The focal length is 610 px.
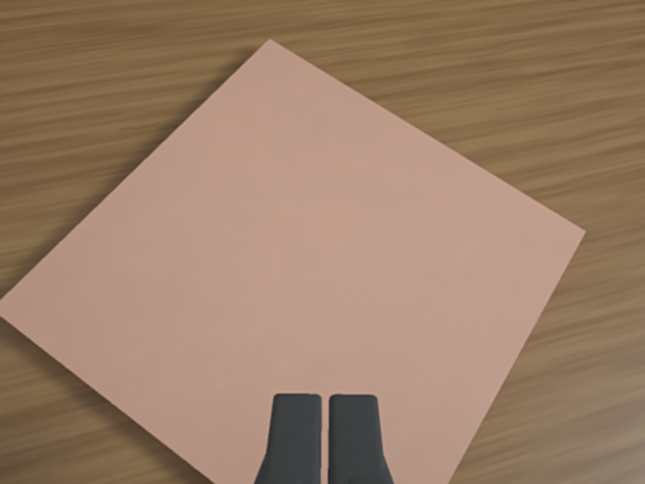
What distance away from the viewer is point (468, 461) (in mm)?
139

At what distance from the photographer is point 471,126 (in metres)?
0.180

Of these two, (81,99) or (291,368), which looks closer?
(291,368)

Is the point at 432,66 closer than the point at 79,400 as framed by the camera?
No

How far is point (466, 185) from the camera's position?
16.4 cm

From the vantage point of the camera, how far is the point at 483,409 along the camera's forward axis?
13.8 centimetres

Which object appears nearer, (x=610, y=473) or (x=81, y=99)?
(x=610, y=473)

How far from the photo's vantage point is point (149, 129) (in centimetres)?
16.9

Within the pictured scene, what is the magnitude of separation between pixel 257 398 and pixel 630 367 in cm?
9.3

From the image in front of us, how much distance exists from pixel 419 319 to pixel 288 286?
32 millimetres

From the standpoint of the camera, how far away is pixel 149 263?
0.146 m

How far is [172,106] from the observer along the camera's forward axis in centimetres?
17.3

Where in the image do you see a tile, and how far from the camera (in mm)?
(298, 277), 148 mm

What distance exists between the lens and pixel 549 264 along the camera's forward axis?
0.512 ft

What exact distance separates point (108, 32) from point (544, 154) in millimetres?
135

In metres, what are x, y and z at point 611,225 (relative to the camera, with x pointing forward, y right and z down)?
(0.170, 0.081, -0.005)

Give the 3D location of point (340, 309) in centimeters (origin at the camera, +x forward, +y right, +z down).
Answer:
(14.5, 0.4, 1.6)

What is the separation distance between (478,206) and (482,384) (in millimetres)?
48
